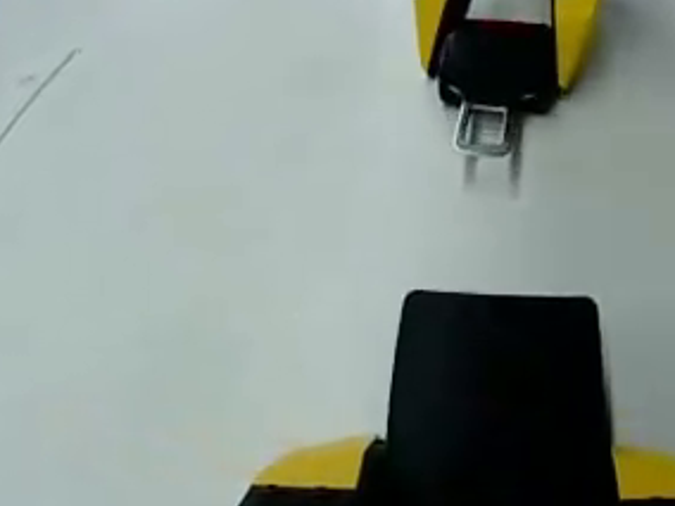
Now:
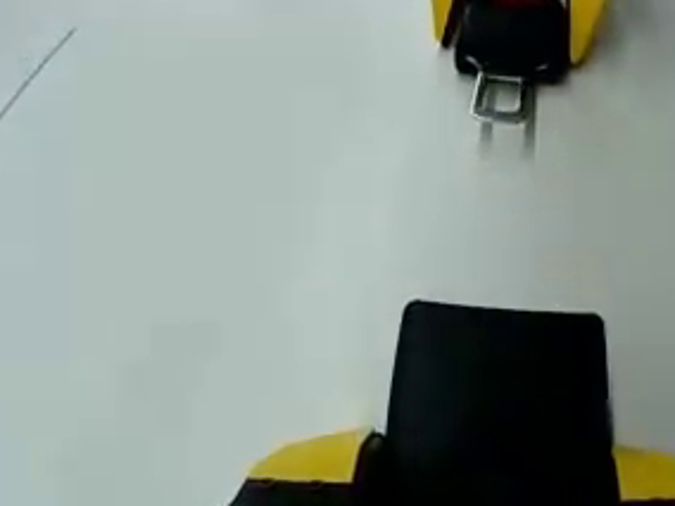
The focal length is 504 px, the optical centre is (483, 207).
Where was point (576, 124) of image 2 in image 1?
[566, 146]
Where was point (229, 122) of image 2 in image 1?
[226, 139]
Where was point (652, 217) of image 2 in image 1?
[645, 223]
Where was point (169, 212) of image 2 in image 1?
[168, 227]
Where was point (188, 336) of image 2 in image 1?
[187, 347]
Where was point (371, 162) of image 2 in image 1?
[367, 176]
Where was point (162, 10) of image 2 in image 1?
[160, 32]
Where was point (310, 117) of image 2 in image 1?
[306, 134]
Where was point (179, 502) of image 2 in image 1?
[184, 504]
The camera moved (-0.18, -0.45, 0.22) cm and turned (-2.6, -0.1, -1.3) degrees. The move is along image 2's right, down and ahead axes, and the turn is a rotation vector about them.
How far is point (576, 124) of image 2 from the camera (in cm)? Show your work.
Match in image 1: (566, 146)
Lens distortion: small
Without the rotation = (566, 146) rotated by (2.6, 0.1, 1.3) degrees = (569, 125)
Disparity in x = 569 − 576 = -7 px, too small to triangulate
Depth ≈ 21.1 cm
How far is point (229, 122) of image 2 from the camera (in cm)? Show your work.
Match in image 1: (226, 139)
Lens distortion: too large to triangulate
Depth ≈ 20.9 cm
